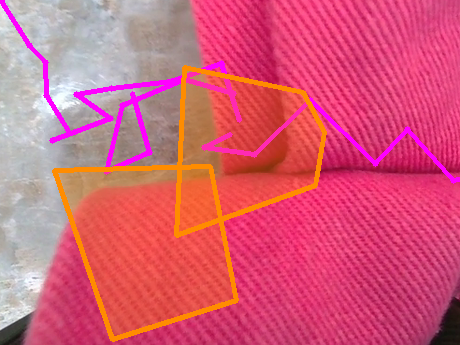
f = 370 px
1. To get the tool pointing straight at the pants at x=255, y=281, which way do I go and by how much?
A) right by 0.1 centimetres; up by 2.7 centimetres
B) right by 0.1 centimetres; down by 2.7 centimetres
A)
